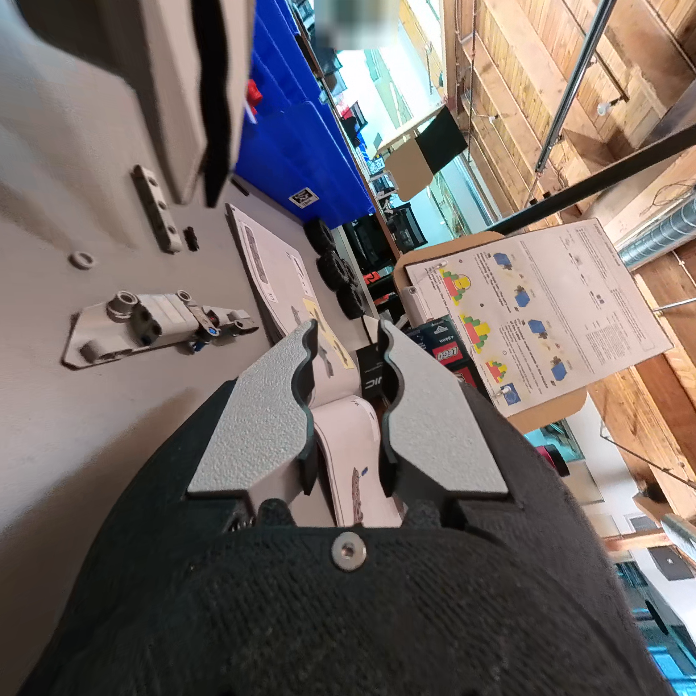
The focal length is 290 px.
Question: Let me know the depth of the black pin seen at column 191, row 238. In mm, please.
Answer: 194

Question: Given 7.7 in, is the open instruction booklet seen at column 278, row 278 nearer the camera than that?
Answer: No.

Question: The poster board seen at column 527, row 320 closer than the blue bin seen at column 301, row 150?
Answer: No.

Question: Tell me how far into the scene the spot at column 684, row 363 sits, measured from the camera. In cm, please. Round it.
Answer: 376

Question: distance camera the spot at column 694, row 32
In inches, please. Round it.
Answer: 91

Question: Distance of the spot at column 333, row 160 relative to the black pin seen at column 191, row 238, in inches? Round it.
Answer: 9

